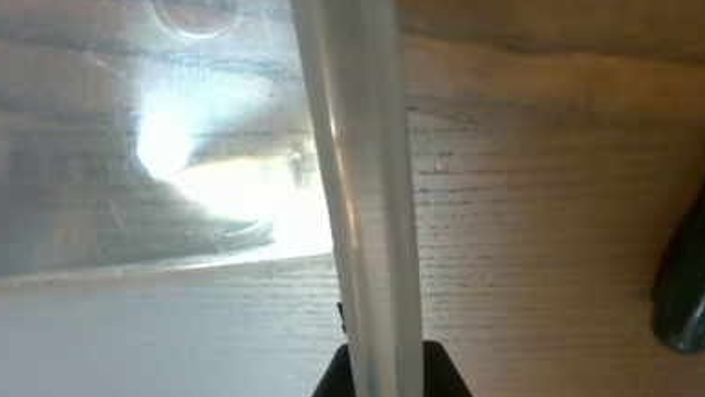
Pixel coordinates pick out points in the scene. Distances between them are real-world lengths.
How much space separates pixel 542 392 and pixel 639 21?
0.139 metres

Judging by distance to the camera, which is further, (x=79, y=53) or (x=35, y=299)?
(x=35, y=299)

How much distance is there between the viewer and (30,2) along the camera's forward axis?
14.1cm

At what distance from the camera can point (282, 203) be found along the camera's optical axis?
171mm

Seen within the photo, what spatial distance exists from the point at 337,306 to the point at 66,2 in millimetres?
114

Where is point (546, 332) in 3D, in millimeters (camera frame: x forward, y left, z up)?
(201, -67, -46)

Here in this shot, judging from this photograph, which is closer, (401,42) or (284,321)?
(401,42)

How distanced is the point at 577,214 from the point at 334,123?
78mm

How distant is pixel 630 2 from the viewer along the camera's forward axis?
0.453 feet

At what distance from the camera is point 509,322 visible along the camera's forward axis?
19.9cm

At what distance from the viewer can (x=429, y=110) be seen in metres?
0.155

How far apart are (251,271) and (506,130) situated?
0.087 metres

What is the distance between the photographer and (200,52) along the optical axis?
0.480 ft

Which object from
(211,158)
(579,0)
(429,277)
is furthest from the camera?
(429,277)

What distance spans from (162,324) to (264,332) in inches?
1.30

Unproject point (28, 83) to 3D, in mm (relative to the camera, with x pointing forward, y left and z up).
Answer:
(152, 81, 29)

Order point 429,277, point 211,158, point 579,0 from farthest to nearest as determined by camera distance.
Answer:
point 429,277 > point 211,158 > point 579,0

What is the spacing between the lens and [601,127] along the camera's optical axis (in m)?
0.157

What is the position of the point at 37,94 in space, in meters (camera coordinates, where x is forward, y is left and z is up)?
(0.154, 0.080, 0.027)

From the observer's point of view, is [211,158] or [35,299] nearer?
[211,158]

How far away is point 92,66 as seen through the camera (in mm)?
149

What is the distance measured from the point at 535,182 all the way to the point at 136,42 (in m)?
0.112

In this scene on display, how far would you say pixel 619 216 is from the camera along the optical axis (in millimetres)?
174
